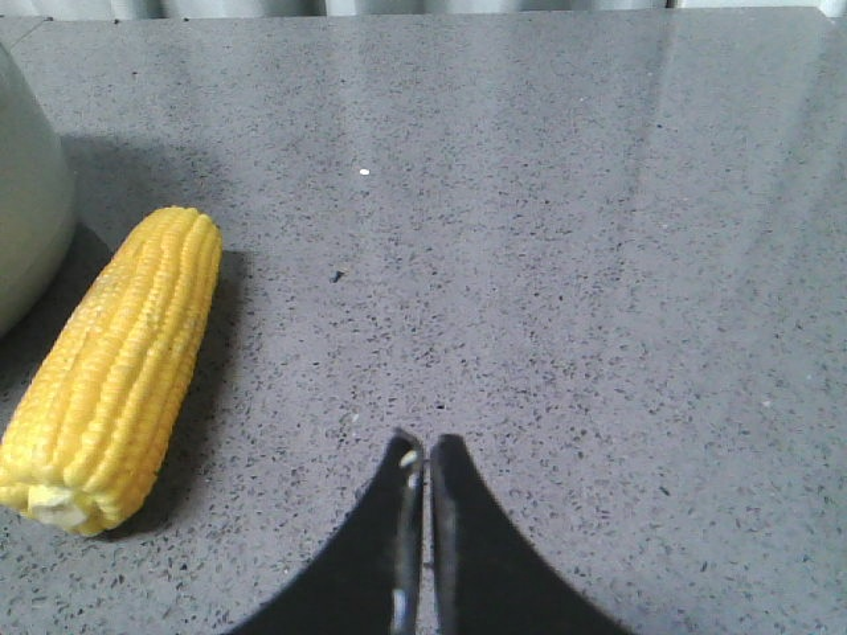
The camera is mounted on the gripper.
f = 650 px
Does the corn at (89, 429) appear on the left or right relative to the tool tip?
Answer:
Left
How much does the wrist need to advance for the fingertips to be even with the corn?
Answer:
Around 9.0 centimeters
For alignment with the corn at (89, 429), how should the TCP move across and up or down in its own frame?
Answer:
11.1 centimeters to the left and 4.3 centimeters down
